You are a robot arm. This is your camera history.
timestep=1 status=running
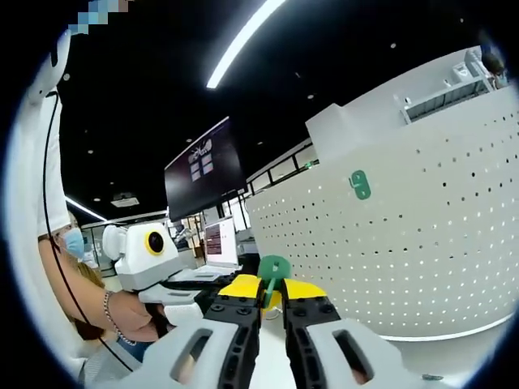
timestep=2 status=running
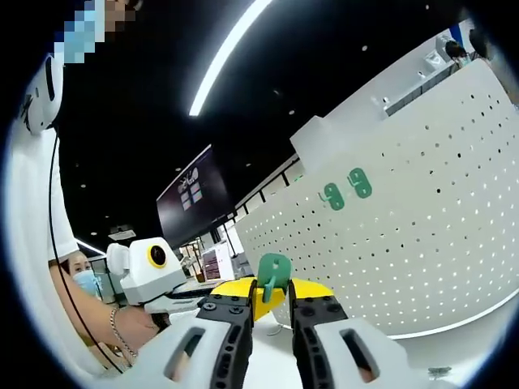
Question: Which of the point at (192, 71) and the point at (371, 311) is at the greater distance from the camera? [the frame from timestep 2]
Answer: The point at (192, 71)

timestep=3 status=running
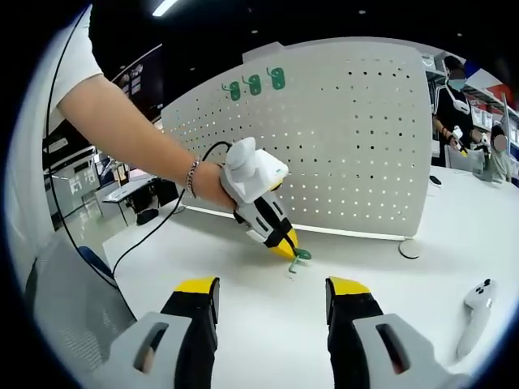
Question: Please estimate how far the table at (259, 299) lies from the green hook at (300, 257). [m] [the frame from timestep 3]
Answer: 0.101m

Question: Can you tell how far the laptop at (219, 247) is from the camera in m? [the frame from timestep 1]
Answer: 0.826m

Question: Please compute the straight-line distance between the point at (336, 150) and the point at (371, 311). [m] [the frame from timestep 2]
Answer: 2.740m

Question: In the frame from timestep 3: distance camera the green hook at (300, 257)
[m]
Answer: 0.279m

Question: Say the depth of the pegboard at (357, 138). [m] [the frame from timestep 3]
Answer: 0.248m

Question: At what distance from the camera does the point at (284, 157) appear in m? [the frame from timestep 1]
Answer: 4.277m

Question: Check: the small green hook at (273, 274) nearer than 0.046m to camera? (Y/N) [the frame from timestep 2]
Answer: N

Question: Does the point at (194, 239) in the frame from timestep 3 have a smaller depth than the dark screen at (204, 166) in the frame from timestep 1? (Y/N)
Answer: Y

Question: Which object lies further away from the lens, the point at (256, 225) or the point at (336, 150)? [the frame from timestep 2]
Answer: The point at (336, 150)

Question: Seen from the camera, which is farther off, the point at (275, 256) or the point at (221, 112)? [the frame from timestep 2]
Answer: The point at (221, 112)

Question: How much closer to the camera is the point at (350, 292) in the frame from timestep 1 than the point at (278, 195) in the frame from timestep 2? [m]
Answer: 0.091m

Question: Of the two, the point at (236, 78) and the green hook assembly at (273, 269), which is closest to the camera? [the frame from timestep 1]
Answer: The green hook assembly at (273, 269)

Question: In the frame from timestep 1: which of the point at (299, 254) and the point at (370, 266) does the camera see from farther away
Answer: The point at (299, 254)

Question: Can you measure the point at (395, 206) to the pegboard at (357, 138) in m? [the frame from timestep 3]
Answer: 0.146m

